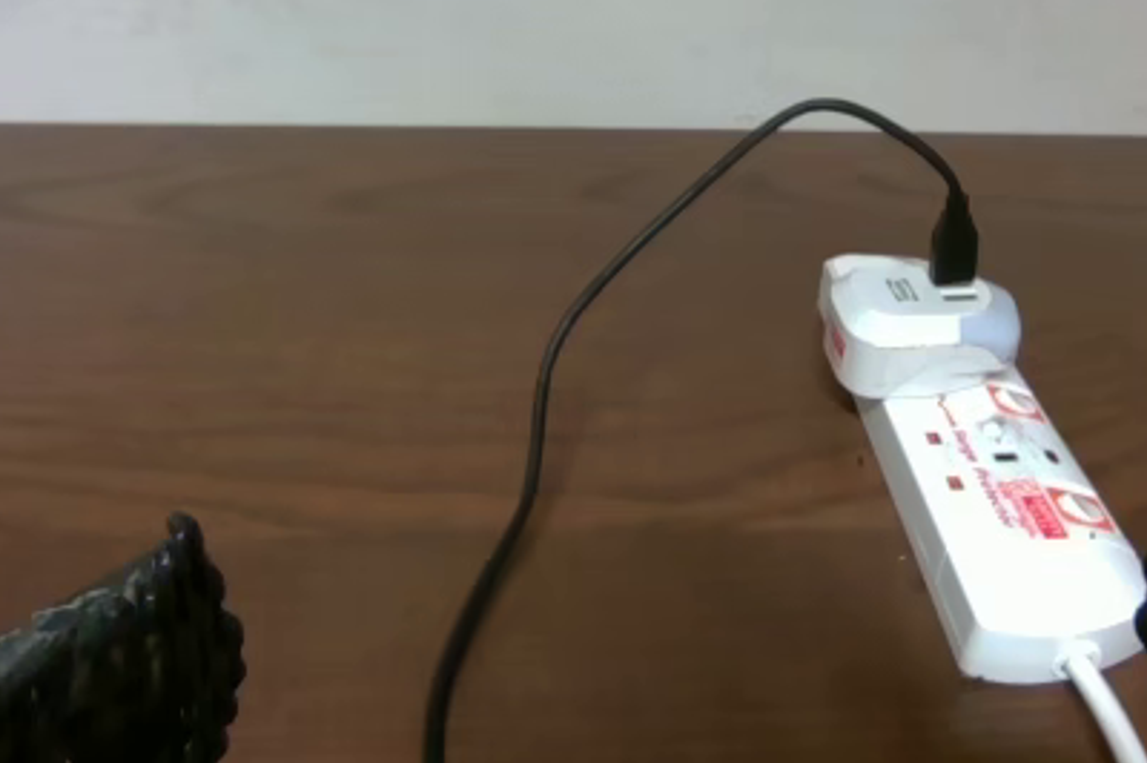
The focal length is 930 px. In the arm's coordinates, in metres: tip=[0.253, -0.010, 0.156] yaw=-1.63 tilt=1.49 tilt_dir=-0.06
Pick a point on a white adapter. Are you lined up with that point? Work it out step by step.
White adapter: at (1027, 557)
Going straight down, the gripper lands: below the picture
Error right in the picture ≈ 0.114 m
Error up in the picture ≈ 0.138 m
Picture right, in the arm's axes = (cos(yaw), sin(yaw)) = (cos(-1.63), sin(-1.63)) = (-0.059, -0.998)
Picture up, in the arm's axes = (-sin(yaw), cos(yaw)) = (0.998, -0.059)
Move = error right * picture right + error up * picture up = 0.114 * (-0.059, -0.998) + 0.138 * (0.998, -0.059) = (0.131, -0.122) m
Goal = tip + move = (0.253, -0.010) + (0.131, -0.122) = (0.384, -0.132) m
Distance to move = sqrt(0.131^2 + (-0.122)^2) = 0.179 m
Lined up (within 0.02 m)? 0.179 >= 0.02, so no
